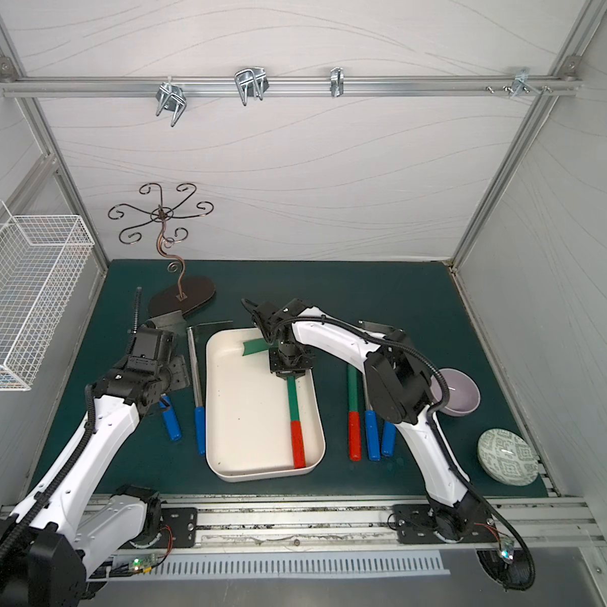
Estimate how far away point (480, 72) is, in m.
0.829
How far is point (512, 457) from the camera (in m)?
0.831
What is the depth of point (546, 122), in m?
0.884
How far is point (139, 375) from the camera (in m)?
0.579
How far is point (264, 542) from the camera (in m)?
0.742
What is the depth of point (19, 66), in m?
0.799
